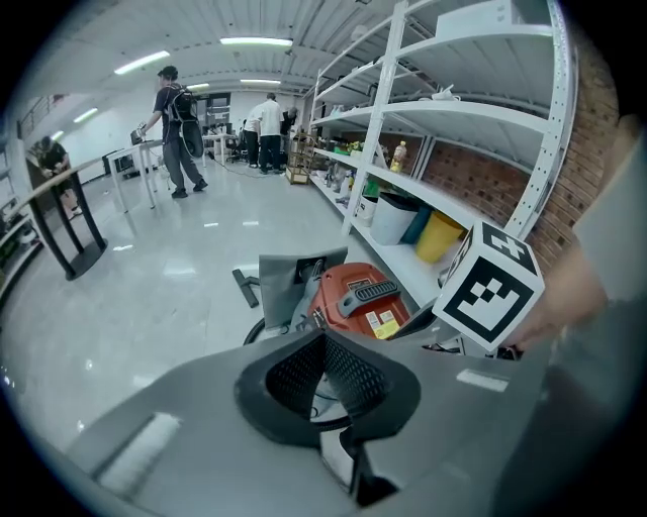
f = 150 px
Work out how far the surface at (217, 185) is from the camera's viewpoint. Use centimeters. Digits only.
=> 185.4
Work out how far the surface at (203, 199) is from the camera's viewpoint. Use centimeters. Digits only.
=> 146.0
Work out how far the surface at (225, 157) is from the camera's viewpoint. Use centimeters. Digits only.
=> 336.0
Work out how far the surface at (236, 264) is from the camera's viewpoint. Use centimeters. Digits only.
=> 85.4
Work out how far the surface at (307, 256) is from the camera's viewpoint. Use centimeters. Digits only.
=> 38.9
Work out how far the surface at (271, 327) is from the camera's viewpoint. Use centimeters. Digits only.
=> 55.8
